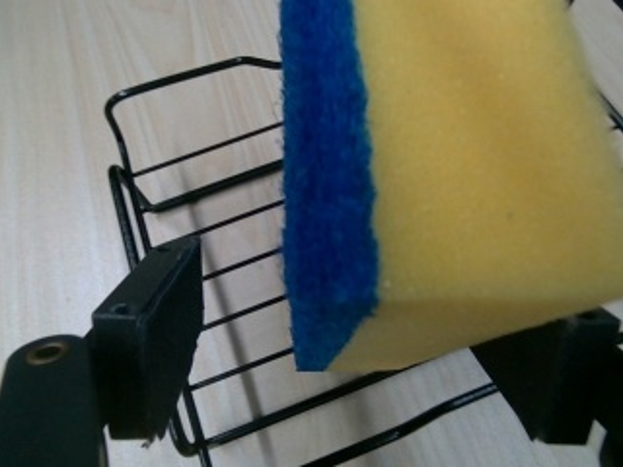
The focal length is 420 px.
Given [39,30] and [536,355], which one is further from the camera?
[39,30]

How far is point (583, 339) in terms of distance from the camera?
0.068 m

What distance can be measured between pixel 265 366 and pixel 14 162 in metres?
0.172

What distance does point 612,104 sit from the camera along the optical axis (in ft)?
0.728

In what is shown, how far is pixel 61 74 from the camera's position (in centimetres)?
23.7

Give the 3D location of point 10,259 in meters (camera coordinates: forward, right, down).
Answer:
(0.194, -0.144, 0.013)

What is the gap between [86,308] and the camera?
0.184 meters

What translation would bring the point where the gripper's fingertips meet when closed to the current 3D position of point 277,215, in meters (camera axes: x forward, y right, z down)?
(0.087, -0.019, -0.015)

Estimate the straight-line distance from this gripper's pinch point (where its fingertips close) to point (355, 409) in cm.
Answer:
8.5

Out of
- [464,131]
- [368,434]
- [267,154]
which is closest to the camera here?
[464,131]

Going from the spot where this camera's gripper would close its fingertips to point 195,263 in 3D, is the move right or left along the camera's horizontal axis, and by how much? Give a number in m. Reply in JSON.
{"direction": "left", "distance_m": 0.028}

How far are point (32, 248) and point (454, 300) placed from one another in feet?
0.700

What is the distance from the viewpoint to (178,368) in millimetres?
81

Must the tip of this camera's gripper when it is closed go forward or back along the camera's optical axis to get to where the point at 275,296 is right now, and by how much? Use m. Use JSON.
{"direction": "forward", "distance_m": 0.072}

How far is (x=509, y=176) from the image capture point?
4.6 cm

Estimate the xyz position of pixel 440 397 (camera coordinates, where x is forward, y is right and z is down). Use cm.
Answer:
(16.9, 5.1, 6.5)

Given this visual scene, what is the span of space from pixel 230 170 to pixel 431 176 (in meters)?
0.174

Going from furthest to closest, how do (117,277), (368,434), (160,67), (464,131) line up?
1. (160,67)
2. (117,277)
3. (368,434)
4. (464,131)

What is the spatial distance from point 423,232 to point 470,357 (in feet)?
0.495

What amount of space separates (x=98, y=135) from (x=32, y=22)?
4.23 inches

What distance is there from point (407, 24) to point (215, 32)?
22.7cm

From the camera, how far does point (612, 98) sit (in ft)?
0.732

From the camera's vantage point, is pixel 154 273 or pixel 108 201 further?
pixel 108 201

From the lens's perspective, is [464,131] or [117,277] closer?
[464,131]

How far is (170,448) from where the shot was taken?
6.39 inches

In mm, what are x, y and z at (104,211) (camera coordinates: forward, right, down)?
(202, -102, -11)

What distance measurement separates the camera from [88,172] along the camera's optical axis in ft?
0.694
